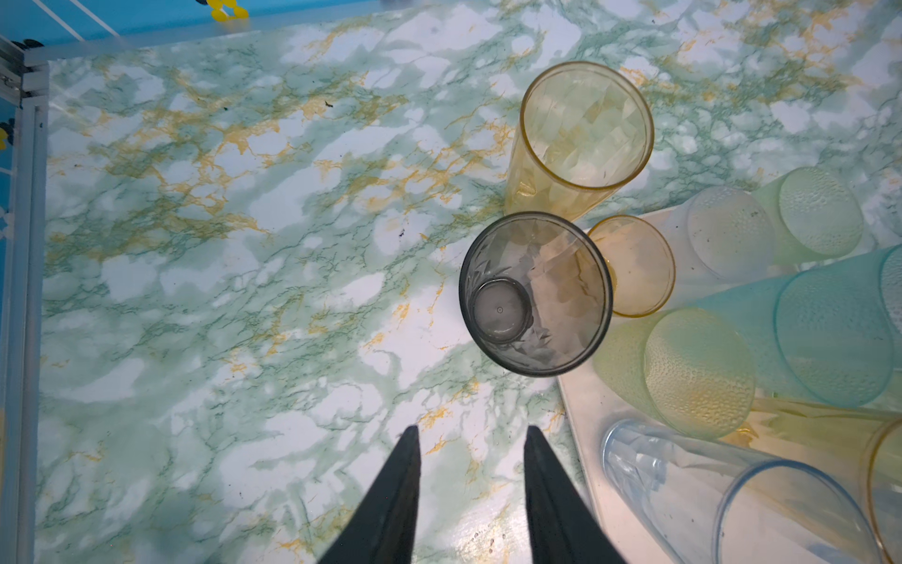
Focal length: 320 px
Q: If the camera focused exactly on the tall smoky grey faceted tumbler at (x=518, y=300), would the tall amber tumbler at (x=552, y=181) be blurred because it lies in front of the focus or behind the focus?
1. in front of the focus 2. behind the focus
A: 1
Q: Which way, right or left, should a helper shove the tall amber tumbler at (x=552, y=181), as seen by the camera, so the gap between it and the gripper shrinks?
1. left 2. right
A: 1
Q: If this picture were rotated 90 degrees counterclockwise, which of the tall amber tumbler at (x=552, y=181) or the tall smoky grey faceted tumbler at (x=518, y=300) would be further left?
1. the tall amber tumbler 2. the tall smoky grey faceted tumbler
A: 1
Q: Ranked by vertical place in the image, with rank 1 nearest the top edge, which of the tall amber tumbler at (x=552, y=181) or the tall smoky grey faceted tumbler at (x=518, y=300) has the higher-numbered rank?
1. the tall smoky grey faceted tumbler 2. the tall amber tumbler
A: 1
